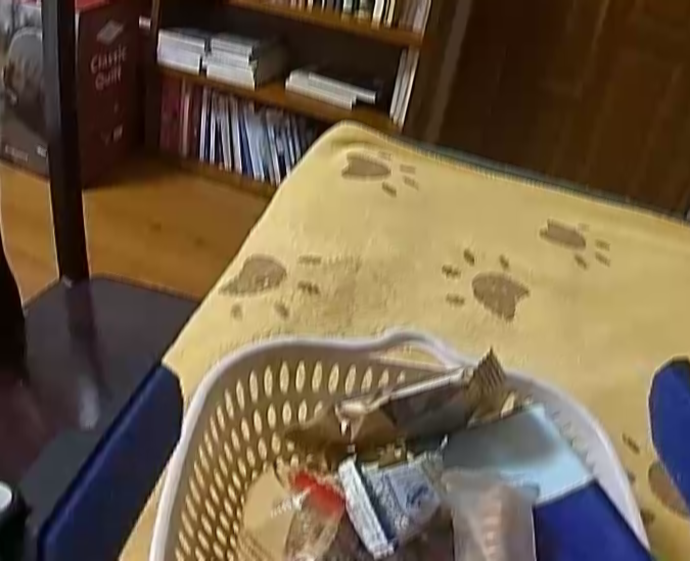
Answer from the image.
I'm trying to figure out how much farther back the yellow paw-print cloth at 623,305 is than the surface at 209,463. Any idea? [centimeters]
approximately 21.2cm
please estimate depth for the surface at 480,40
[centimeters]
approximately 163.6cm
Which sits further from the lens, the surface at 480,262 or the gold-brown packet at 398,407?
the surface at 480,262
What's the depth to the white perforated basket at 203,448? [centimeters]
approximately 21.3cm
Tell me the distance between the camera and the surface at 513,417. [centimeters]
approximately 23.9cm
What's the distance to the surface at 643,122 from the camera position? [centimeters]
approximately 159.1cm
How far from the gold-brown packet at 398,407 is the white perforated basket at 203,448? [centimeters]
approximately 7.0cm
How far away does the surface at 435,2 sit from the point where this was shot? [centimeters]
approximately 144.7cm
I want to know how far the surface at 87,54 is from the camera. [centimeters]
approximately 152.0cm
